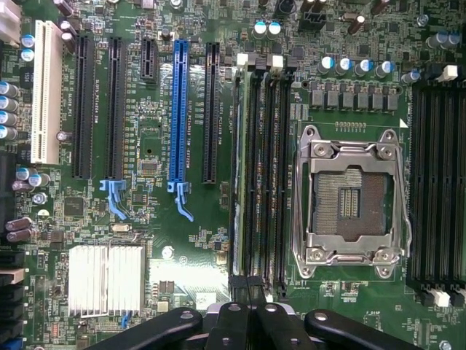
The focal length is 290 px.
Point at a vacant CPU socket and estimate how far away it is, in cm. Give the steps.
Position in the image: (350, 193)
Edge pixels: (348, 241), (351, 168)
Size in pixels = √((351 - 348)² + (241 - 168)²) = 73 px
True size ≈ 5.0 cm
Distance = focal length × true size / size in pixels = 290 × 5.0 / 73 = 19.9 cm
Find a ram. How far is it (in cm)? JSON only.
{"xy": [245, 183], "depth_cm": 19.3}
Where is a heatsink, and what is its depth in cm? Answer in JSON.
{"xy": [105, 278], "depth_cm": 18.0}
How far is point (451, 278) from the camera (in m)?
0.198
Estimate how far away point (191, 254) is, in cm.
19.2
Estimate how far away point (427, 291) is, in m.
0.189
